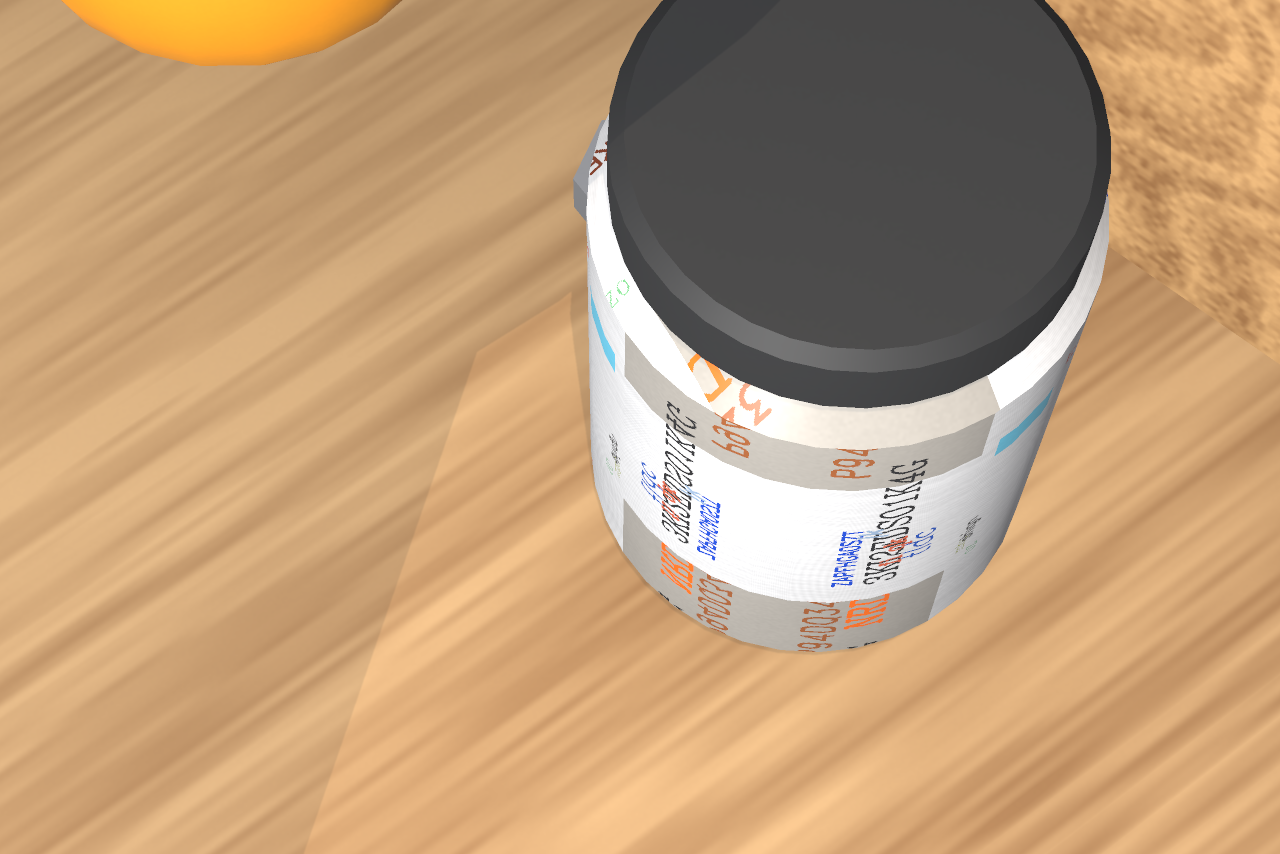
Is the gap between the camera and the point at <1060, 294> smaller than 10 inches? Return a boolean. -> False
quick q: the jar at <835, 300> under 10 inches from the cam? Return a boolean. -> False
What's the camera's distance to the point at <738, 511>? No need to be exact. -> 15 inches
How far away does the point at <583, 312> sit from the point where this was shot? No need to be exact. -> 18 inches
